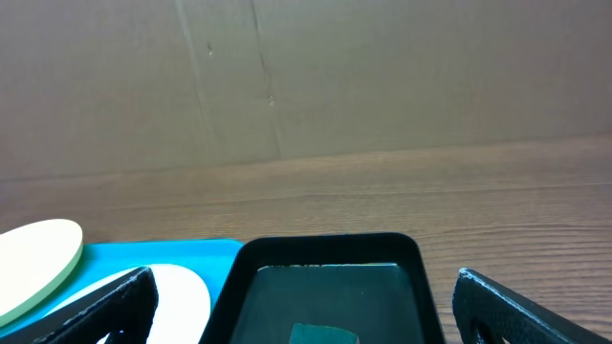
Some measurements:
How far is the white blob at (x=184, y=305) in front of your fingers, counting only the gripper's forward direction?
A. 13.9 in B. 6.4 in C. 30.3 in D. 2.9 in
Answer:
B
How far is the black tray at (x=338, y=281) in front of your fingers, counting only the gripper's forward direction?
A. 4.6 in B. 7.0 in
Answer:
B
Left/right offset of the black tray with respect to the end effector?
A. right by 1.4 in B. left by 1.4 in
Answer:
A
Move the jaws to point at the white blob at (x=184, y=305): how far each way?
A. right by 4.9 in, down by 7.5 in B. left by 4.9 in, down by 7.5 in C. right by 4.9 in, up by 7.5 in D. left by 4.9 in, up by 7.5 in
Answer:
B
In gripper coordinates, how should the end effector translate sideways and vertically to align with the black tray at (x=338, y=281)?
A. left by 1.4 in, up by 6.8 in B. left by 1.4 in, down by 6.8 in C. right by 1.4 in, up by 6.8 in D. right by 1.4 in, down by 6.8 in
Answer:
D
